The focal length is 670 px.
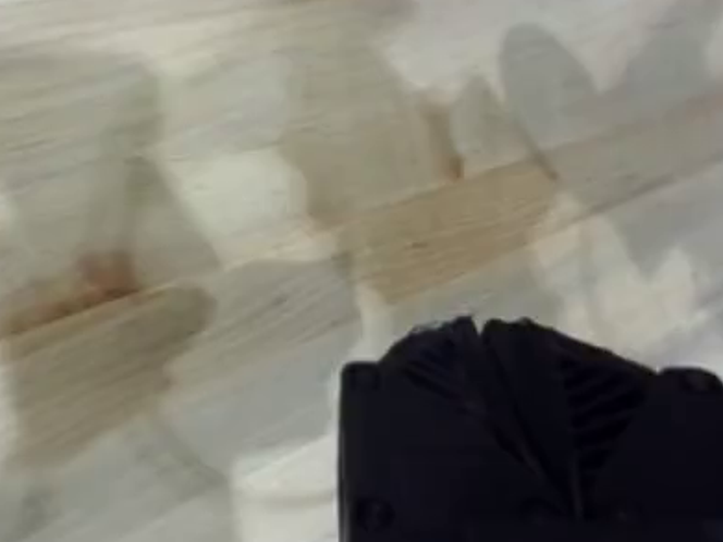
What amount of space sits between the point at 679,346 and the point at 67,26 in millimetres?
400

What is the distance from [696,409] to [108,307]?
193 mm

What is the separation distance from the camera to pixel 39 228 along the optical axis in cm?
23.0

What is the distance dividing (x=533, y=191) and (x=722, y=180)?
0.173 meters

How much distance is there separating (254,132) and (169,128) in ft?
0.114

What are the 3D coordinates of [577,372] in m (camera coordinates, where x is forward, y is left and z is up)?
(0.171, -0.054, -0.025)

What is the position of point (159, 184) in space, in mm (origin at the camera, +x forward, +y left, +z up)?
(252, 76, 33)

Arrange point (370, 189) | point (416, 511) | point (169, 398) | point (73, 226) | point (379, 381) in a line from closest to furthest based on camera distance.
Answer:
point (416, 511) < point (379, 381) < point (73, 226) < point (169, 398) < point (370, 189)

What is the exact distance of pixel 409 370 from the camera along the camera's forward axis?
167 mm

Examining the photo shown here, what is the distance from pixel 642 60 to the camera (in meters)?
0.396

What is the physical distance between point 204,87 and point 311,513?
192 mm

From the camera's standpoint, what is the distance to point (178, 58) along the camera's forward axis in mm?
250

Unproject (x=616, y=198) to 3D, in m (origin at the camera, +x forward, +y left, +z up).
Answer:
(0.398, -0.146, 0.041)

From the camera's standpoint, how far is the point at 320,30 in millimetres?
281

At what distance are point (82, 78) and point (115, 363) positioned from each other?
0.341 feet

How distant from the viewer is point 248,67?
265 mm

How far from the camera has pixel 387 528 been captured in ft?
0.405

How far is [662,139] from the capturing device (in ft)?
1.361

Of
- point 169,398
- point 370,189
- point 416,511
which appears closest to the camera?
point 416,511

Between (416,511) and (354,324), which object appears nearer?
(416,511)

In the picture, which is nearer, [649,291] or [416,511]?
[416,511]

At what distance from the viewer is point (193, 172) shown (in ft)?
0.846

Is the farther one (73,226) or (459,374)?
(73,226)
